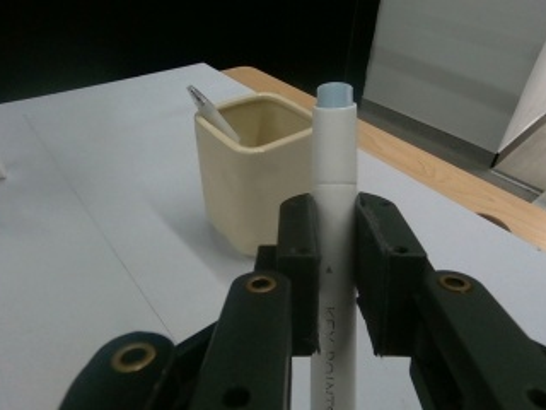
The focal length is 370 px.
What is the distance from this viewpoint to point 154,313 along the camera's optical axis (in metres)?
0.272

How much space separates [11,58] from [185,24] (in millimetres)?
403

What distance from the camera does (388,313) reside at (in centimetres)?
7.2

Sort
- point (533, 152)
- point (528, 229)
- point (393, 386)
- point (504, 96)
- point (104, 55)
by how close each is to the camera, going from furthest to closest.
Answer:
point (533, 152) → point (504, 96) → point (104, 55) → point (528, 229) → point (393, 386)

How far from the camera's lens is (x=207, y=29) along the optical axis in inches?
40.81

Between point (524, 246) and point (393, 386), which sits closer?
point (393, 386)

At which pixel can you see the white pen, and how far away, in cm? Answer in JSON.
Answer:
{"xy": [335, 212], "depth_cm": 9.1}

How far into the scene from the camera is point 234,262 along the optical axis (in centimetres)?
31.0

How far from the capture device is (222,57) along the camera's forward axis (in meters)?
1.112

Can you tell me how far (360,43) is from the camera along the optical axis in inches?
66.44

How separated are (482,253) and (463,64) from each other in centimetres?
143.4

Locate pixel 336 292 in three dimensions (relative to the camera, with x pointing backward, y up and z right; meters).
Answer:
(-0.092, -0.022, 0.016)

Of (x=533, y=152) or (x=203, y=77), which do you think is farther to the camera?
(x=533, y=152)

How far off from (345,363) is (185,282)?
21.8 centimetres

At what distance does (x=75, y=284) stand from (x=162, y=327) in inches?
3.27

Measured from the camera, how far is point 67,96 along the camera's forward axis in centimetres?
54.9

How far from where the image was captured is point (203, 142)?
0.914 ft

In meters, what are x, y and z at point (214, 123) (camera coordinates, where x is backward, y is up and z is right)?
(-0.280, 0.060, -0.043)
